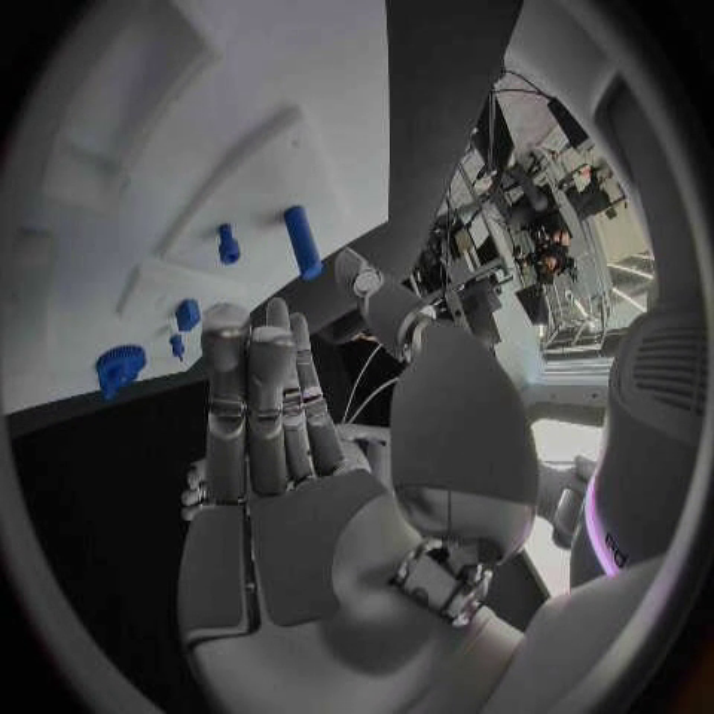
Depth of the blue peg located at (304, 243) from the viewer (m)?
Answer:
0.125 meters
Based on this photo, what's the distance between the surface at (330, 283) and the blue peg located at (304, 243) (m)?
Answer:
0.210 meters
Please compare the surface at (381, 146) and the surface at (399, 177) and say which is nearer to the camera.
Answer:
the surface at (381, 146)
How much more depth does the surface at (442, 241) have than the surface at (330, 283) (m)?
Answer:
0.798 meters
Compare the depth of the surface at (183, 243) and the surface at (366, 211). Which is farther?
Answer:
the surface at (366, 211)
